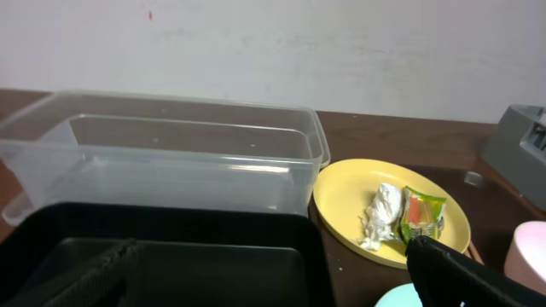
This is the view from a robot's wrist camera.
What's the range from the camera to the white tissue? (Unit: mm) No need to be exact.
322 mm

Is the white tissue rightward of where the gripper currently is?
yep

